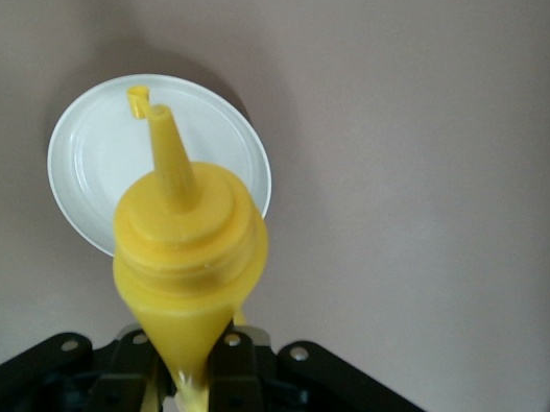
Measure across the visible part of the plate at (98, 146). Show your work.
Actual span ≈ 18.8 cm
Edges: (50, 183), (252, 130)
Span in pixels = √((252 - 50)² + (183 - 130)²) = 209 px
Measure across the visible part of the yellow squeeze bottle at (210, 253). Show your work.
Actual span ≈ 4.6 cm
Edges: (116, 243), (265, 260)
Span in pixels = √((265 - 116)² + (260 - 243)²) = 150 px
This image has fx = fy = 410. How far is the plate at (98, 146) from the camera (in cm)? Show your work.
Depth = focal length × actual span / span in pixels = 410 × 18.8 / 209 = 36.9 cm
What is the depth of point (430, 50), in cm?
32.6
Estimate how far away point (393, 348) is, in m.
0.52
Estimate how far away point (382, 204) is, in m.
0.40
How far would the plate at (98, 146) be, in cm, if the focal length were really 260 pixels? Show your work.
Depth = focal length × actual span / span in pixels = 260 × 18.8 / 209 = 23.4 cm
